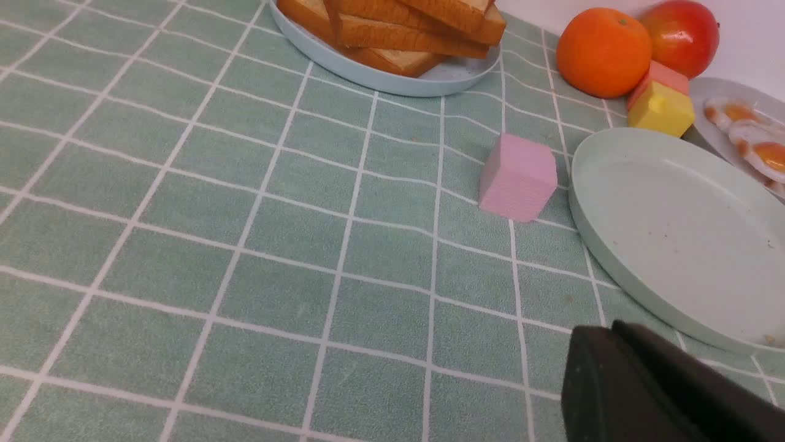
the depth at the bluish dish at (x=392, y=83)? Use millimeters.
369 mm
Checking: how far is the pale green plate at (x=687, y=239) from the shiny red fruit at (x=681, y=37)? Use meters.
0.202 m
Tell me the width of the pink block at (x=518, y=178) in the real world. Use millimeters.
44 mm
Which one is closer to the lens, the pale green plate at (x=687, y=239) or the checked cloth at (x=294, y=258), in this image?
the checked cloth
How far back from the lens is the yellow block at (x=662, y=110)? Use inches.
16.6 in
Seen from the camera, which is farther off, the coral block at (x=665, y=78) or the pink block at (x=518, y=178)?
the coral block
